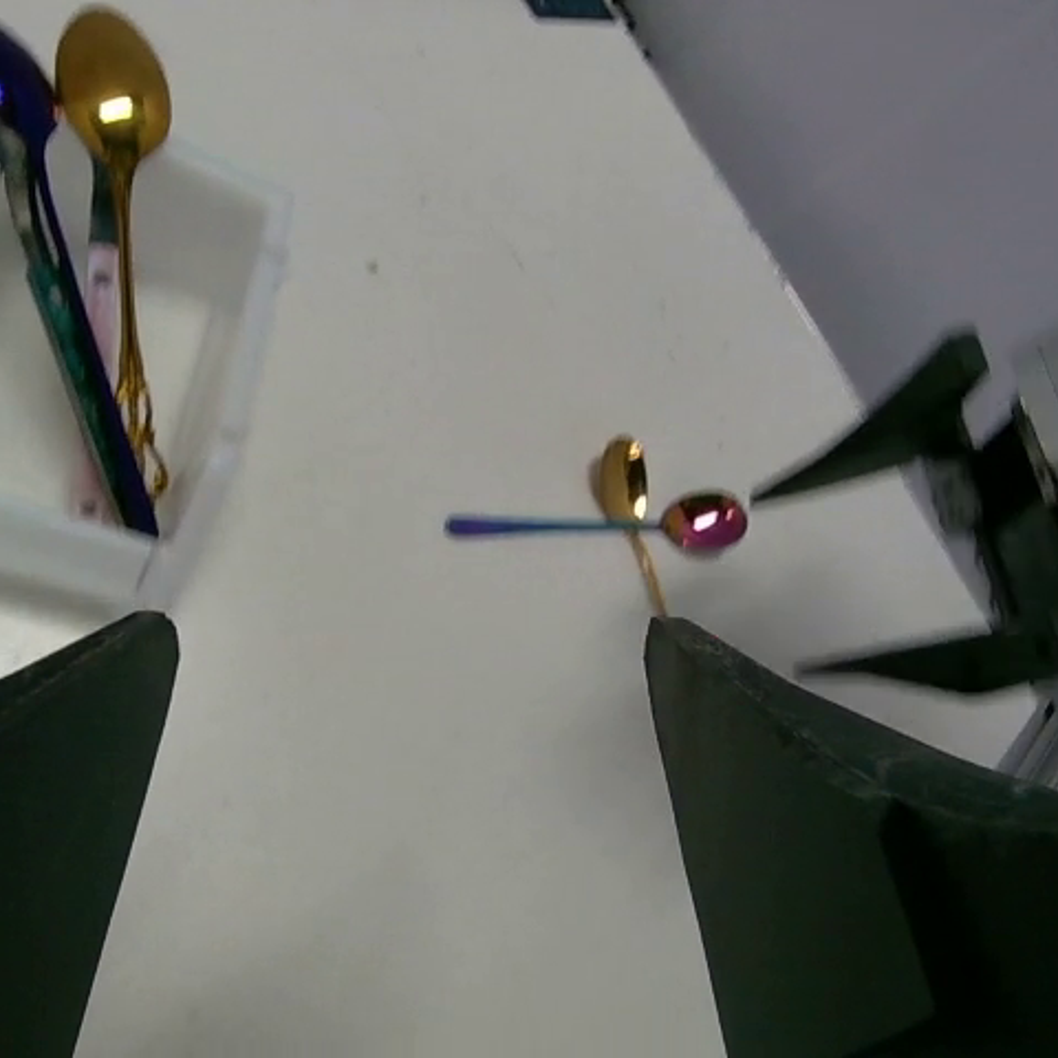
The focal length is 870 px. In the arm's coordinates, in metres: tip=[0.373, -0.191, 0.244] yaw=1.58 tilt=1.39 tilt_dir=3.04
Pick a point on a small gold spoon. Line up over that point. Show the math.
Small gold spoon: at (113, 93)
Where the gripper would land: (127, 818)
Offset right in the image ≈ -0.069 m
Offset up in the image ≈ 0.253 m
Image right, in the arm's axes = (cos(yaw), sin(yaw)) = (cos(1.58), sin(1.58)) = (-0.009, 1.000)
Image up, in the arm's axes = (-sin(yaw), cos(yaw)) = (-1.000, -0.009)
Move = offset right · image right + offset up · image up = -0.069 · (-0.009, 1.000) + 0.253 · (-1.000, -0.009) = (-0.252, -0.071) m
Target = tip + move = (0.373, -0.191) + (-0.252, -0.071) = (0.121, -0.262) m
Distance to move = √((-0.252)² + (-0.071)²) = 0.262 m
Lined up before moving (within 0.02 m)? 0.262 ≥ 0.02, so no
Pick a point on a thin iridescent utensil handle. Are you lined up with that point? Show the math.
Thin iridescent utensil handle: at (461, 527)
Where the gripper would land: (127, 818)
Offset right in the image ≈ 0.143 m
Offset up in the image ≈ 0.158 m
Image right, in the arm's axes = (cos(yaw), sin(yaw)) = (cos(1.58), sin(1.58)) = (-0.009, 1.000)
Image up, in the arm's axes = (-sin(yaw), cos(yaw)) = (-1.000, -0.009)
Move = offset right · image right + offset up · image up = 0.143 · (-0.009, 1.000) + 0.158 · (-1.000, -0.009) = (-0.159, 0.142) m
Target = tip + move = (0.373, -0.191) + (-0.159, 0.142) = (0.214, -0.049) m
Distance to move = √((-0.159)² + 0.142²) = 0.213 m
Lined up (within 0.02 m)? 0.213 ≥ 0.02, so no
